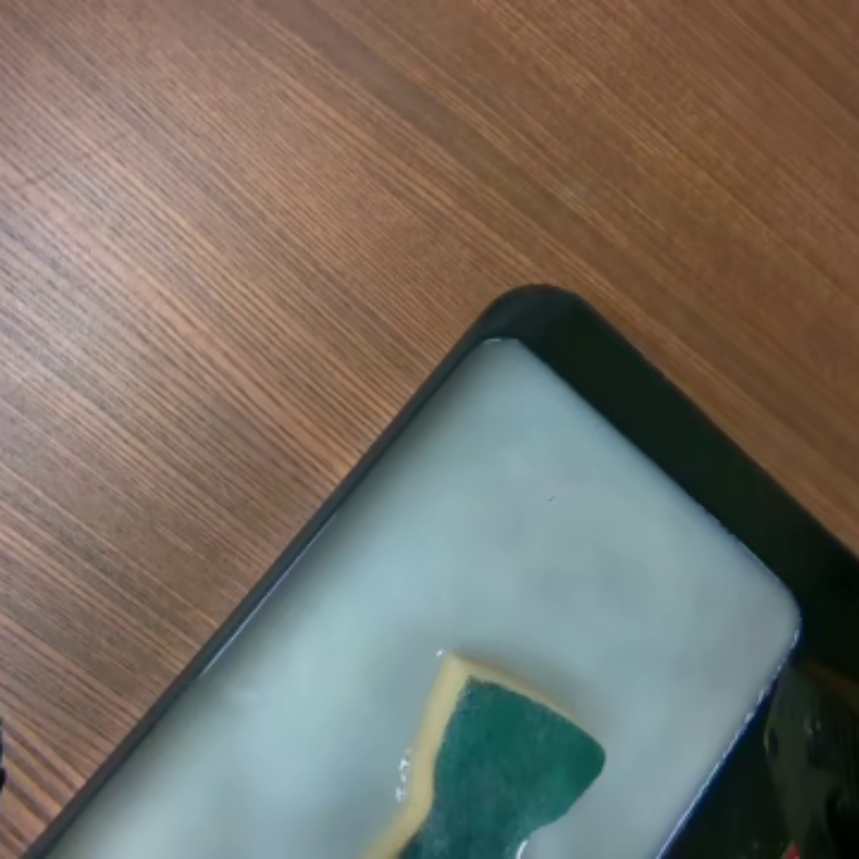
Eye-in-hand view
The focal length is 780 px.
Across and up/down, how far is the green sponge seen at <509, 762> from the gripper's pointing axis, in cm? Move the gripper 3.9 centimetres right and 12.6 centimetres down.
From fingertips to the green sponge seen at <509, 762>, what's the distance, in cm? Close to 16.5 centimetres.
